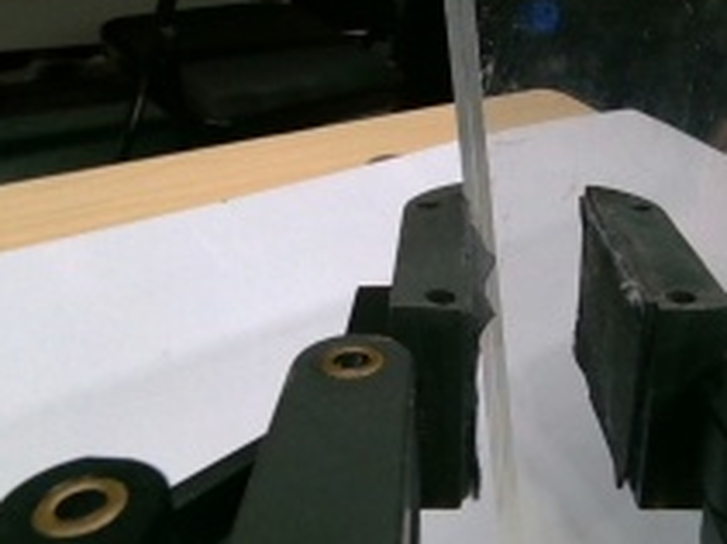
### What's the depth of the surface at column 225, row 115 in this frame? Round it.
Estimated at 113cm.

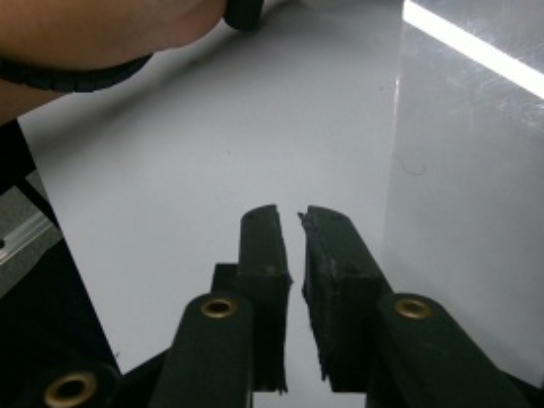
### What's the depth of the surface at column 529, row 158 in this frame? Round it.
Estimated at 17cm.

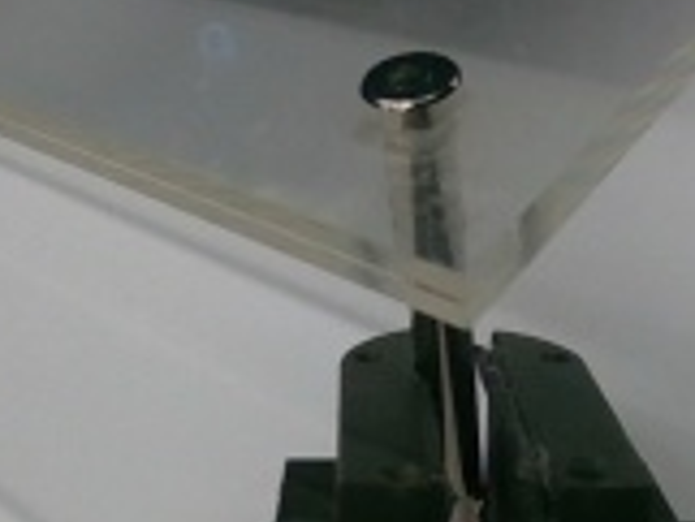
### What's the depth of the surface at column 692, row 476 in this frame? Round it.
Estimated at 12cm.

